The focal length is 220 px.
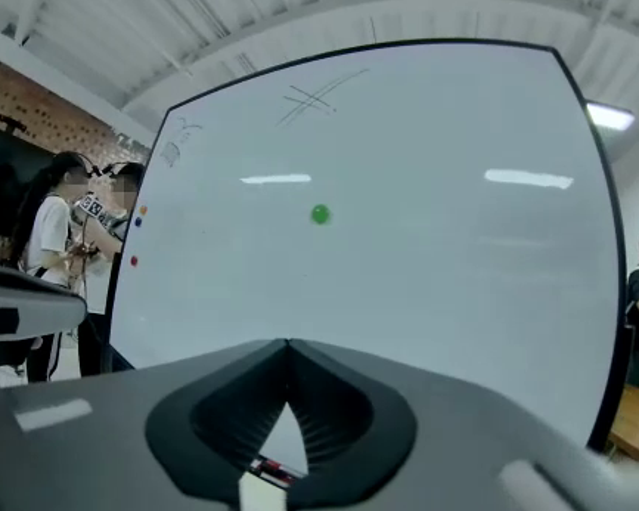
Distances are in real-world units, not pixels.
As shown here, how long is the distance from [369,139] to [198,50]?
2.197 meters

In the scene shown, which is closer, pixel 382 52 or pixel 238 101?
pixel 382 52

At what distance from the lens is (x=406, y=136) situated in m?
0.345

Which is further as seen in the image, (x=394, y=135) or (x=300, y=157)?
(x=300, y=157)

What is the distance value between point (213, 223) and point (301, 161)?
237mm

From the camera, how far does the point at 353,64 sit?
400mm

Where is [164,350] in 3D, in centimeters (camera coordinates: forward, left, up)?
(44.4, 35.9, -23.9)

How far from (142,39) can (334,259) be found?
250.1cm

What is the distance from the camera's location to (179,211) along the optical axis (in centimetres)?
49.7

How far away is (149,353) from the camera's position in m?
0.461

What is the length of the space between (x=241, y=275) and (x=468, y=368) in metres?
0.398

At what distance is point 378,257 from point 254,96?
0.511 metres

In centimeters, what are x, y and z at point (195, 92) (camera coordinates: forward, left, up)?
(169.2, 124.3, 165.5)

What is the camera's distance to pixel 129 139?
1854 millimetres

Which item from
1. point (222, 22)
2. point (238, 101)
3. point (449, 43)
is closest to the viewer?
point (449, 43)

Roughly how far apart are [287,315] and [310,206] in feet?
0.629

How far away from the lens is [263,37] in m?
1.197

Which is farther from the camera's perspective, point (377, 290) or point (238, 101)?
point (238, 101)

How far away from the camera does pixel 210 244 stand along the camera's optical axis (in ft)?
1.462

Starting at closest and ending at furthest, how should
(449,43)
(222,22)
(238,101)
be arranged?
(449,43), (238,101), (222,22)

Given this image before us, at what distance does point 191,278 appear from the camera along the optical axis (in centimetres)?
44.9

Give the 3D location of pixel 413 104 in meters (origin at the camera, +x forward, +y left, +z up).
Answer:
(0.346, -0.183, 0.272)

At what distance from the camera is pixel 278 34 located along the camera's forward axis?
1.221m
